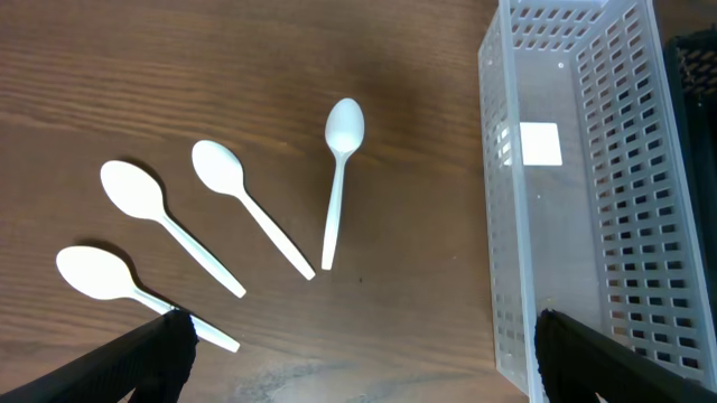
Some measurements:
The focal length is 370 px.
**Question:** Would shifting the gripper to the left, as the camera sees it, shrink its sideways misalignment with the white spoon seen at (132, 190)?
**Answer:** Yes

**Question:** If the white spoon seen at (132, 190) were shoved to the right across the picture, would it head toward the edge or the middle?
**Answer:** The middle

